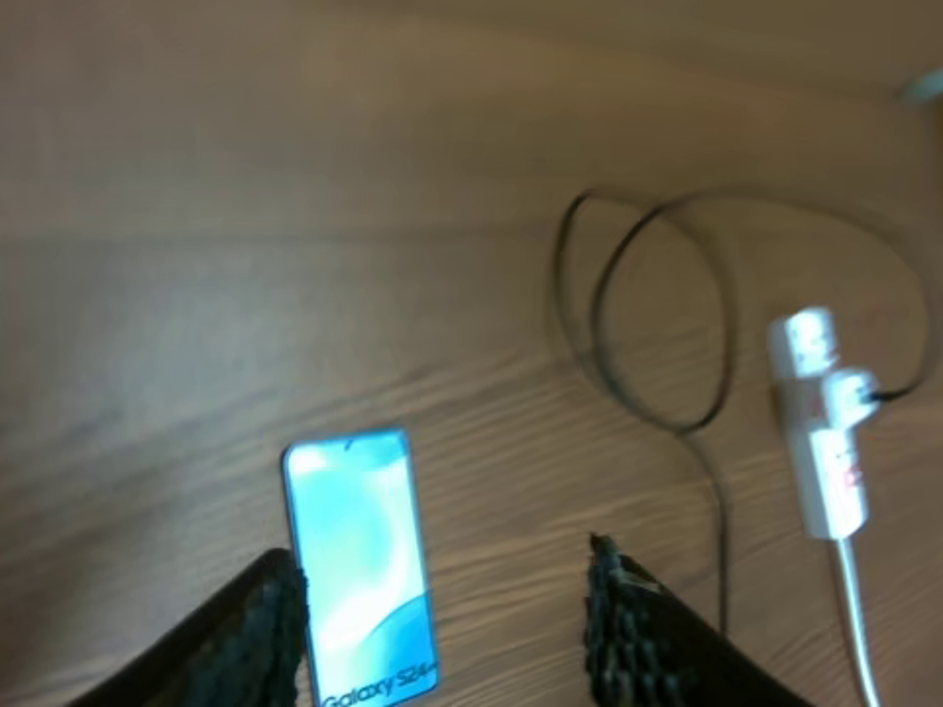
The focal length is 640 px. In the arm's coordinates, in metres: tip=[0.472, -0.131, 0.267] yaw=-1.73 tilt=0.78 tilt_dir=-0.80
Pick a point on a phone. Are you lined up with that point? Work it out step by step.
Phone: at (348, 472)
Going straight down, the gripper lands at: (181, 482)
Gap right in the picture ≈ 0.090 m
Gap up in the picture ≈ 0.004 m
Picture right, in the arm's axes = (cos(yaw), sin(yaw)) = (cos(-1.73), sin(-1.73)) = (-0.159, -0.987)
Picture up, in the arm's axes = (-sin(yaw), cos(yaw)) = (0.987, -0.159)
Move = gap right × picture right + gap up × picture up = 0.090 × (-0.159, -0.987) + 0.004 × (0.987, -0.159) = (-0.010, -0.089) m
Target = tip + move = (0.472, -0.131) + (-0.010, -0.089) = (0.462, -0.220) m
Distance to move = √((-0.010)² + (-0.089)²) = 0.090 m
Lined up (within 0.02 m)? 0.090 ≥ 0.02, so no
